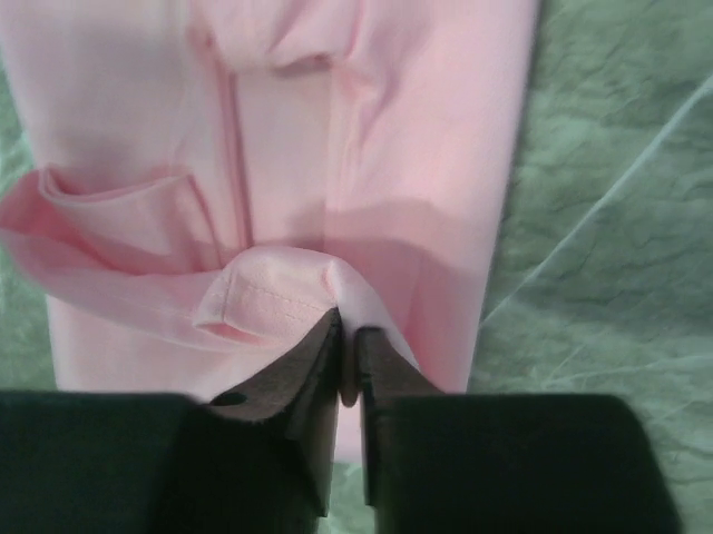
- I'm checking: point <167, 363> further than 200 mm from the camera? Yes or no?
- Yes.
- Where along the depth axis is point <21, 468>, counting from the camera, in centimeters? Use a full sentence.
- Seen from the camera, point <21, 468> lies at a depth of 3.1 cm.
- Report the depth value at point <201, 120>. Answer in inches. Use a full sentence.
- Point <201, 120> is at a depth of 7.3 in.
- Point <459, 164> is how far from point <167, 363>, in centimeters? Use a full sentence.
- From point <167, 363> to point <459, 164> it is 19.3 cm.
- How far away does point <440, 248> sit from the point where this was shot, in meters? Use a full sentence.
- Looking through the camera, point <440, 248> is about 0.169 m away.
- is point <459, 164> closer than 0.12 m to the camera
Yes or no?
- No.
